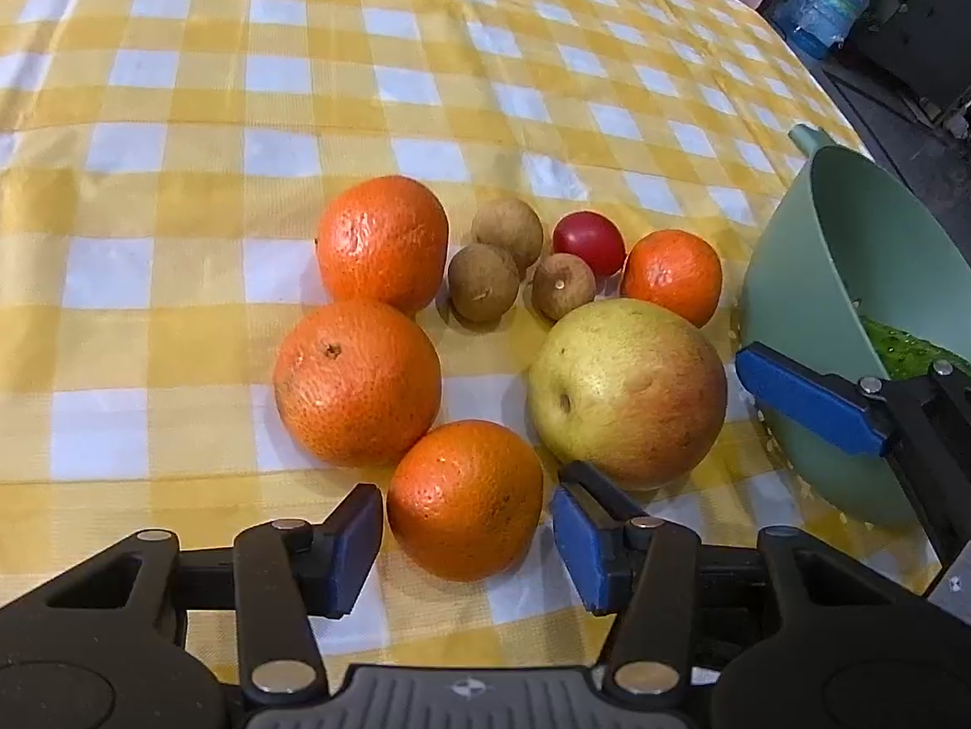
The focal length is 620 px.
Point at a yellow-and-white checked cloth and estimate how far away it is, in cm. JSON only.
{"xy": [89, 108], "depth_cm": 20.3}
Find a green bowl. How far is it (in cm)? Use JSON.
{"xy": [848, 236], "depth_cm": 30.1}
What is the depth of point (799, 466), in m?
0.235
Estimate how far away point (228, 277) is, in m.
0.193
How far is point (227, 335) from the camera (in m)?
0.183
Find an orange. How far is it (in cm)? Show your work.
Pixel: (466, 490)
Edge pixels: (434, 574), (496, 424)
Size in the image = √((496 − 434)² + (574 − 424)²) = 162 px
True size ≈ 4.2 cm
Depth = focal length × true size ÷ size in the image = 620 × 4.2 ÷ 162 = 16.1 cm
